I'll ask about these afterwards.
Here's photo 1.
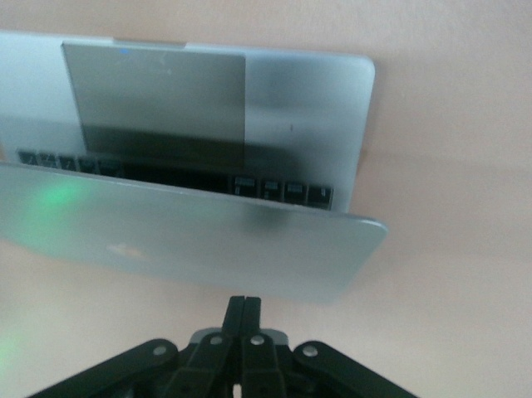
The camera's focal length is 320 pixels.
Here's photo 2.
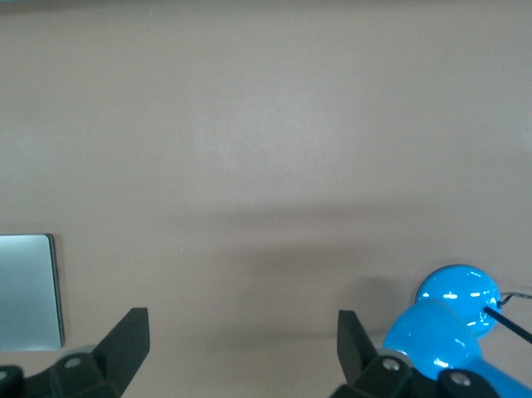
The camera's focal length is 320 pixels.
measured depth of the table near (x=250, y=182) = 21.3 inches
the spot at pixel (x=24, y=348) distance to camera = 22.6 inches
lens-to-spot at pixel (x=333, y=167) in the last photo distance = 21.0 inches
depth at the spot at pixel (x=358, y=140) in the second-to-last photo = 8.8 inches
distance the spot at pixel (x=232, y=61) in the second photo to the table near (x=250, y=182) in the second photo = 7.9 inches
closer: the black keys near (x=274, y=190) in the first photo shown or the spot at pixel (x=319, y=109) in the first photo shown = the spot at pixel (x=319, y=109) in the first photo shown
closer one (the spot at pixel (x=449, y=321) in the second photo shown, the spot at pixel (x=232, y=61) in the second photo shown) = the spot at pixel (x=449, y=321) in the second photo shown
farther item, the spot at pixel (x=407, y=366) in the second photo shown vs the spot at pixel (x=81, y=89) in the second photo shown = the spot at pixel (x=81, y=89) in the second photo shown
